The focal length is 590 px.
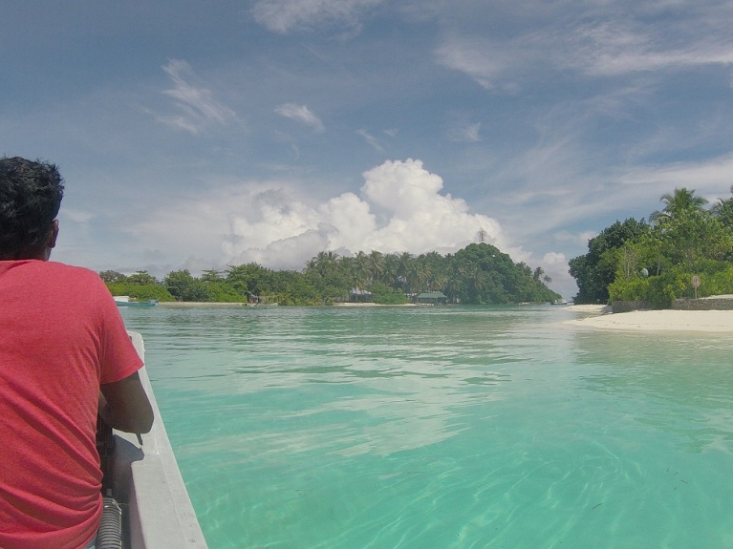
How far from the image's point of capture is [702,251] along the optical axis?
33896 mm

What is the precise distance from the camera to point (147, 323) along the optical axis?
31.0 meters

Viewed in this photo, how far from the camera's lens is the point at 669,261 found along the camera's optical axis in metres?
36.2

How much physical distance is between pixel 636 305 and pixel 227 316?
26634mm

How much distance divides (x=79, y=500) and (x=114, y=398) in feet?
1.07

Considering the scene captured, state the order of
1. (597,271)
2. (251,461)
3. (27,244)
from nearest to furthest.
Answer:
1. (27,244)
2. (251,461)
3. (597,271)

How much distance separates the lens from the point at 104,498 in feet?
6.52

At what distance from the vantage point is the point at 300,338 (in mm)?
19543

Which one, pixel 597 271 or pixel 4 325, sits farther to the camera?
pixel 597 271

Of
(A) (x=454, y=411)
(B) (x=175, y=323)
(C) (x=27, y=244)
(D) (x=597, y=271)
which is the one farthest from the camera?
(D) (x=597, y=271)

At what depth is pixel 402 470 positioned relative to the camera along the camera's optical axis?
484 cm

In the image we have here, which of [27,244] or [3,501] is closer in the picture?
[3,501]

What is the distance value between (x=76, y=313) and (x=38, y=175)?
1.64ft

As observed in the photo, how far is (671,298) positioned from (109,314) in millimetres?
34888

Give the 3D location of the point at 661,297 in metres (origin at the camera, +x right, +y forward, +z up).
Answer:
(16.40, 33.19, -1.28)

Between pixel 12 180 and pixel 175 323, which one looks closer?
pixel 12 180

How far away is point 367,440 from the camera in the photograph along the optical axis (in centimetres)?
572

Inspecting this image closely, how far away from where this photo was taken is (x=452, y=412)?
6932 millimetres

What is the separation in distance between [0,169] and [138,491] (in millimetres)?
1104

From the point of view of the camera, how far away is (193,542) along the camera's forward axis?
1675 mm

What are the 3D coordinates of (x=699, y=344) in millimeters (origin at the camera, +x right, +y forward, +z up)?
(8681, 15612, -1824)

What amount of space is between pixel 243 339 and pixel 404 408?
494 inches

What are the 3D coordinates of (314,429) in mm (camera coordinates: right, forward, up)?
(-543, 6202, -1625)
